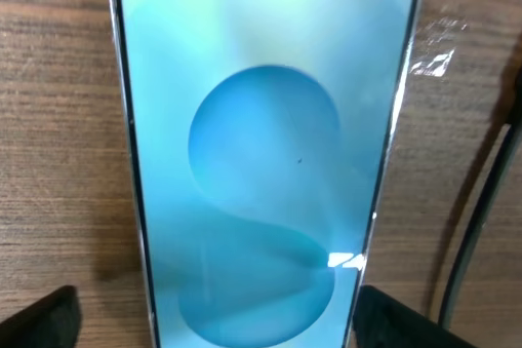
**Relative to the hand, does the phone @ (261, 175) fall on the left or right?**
Right.

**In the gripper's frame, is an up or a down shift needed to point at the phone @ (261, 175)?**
Up.

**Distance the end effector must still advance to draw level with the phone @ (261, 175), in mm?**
6 mm.

